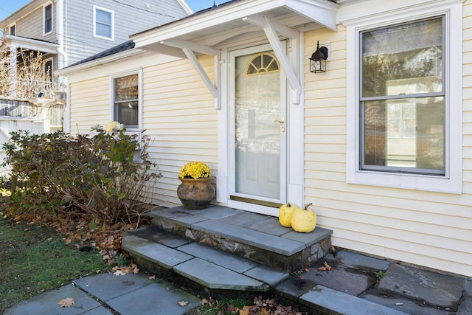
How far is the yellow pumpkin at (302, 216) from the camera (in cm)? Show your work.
Endpoints: (307, 203), (307, 233)
Actual size ≈ 30.1 cm
Size in the image = 233 − 203 = 30 px
Focal length ≈ 350 px
Depth = focal length × actual size / size in the image = 350 × 30.1 / 30 = 351.2 cm
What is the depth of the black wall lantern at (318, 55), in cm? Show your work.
Endpoints: (318, 40), (313, 73)
Actual size ≈ 34.7 cm
Size in the image = √((318 − 313)² + (73 − 40)²) = 33 px
Depth = focal length × actual size / size in the image = 350 × 34.7 / 33 = 368.0 cm
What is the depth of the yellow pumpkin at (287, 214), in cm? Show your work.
Endpoints: (289, 203), (282, 226)
Actual size ≈ 25.8 cm
Size in the image = √((289 − 282)² + (226 − 203)²) = 24 px
Depth = focal length × actual size / size in the image = 350 × 25.8 / 24 = 376.2 cm
